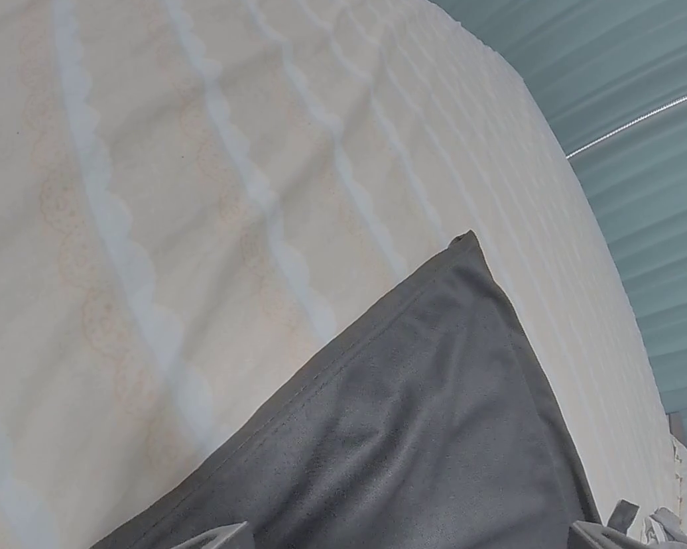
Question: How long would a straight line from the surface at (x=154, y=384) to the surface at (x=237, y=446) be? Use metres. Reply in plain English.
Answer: My estimate is 0.040 meters.

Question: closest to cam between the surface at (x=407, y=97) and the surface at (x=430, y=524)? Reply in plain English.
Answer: The surface at (x=430, y=524), it seems.

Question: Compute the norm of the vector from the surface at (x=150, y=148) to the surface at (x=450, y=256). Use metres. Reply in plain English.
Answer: Just about 0.212 meters.

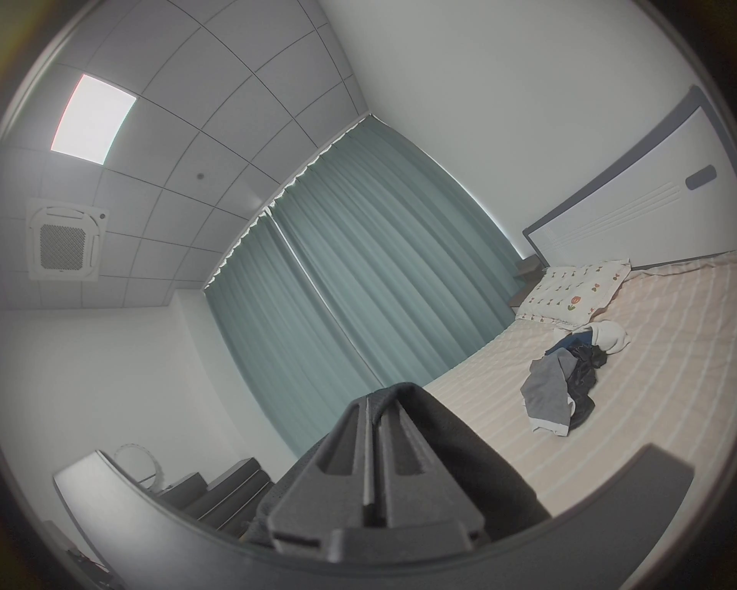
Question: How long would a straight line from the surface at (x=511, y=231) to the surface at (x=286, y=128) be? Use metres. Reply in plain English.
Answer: My estimate is 2.243 meters.

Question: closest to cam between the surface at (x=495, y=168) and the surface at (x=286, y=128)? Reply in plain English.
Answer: The surface at (x=495, y=168), it seems.

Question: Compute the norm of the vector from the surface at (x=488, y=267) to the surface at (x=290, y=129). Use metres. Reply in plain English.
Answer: Just about 2.279 meters.

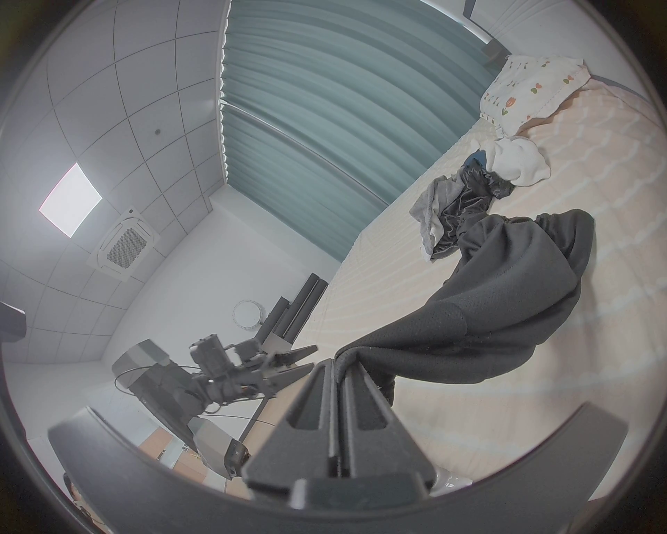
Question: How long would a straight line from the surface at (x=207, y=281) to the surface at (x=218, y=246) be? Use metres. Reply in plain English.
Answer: My estimate is 0.668 meters.

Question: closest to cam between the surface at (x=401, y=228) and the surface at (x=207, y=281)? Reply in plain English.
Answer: The surface at (x=401, y=228), it seems.

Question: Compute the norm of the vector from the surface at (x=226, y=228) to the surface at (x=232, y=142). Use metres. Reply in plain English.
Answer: Just about 1.586 meters.

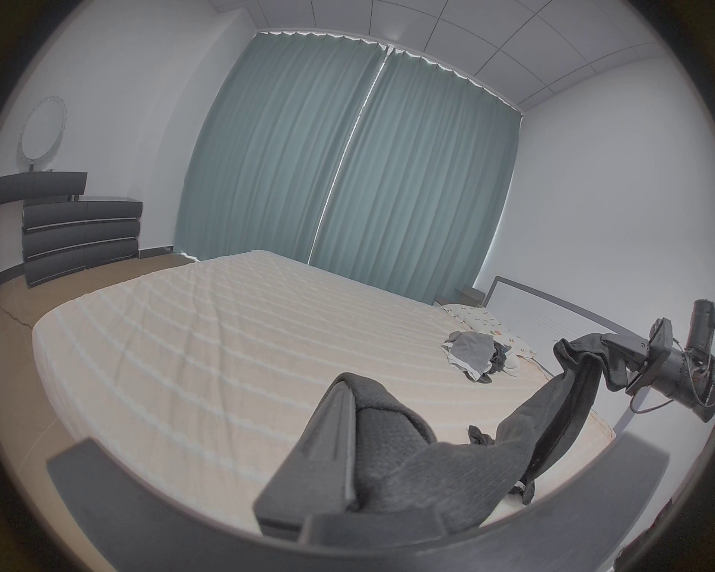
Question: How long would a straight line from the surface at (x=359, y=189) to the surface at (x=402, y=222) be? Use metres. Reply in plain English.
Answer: My estimate is 0.494 meters.

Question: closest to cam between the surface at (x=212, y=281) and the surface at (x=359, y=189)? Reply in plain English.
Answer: The surface at (x=212, y=281), it seems.

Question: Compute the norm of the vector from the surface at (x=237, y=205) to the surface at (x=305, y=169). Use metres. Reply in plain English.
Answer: Just about 0.764 meters.

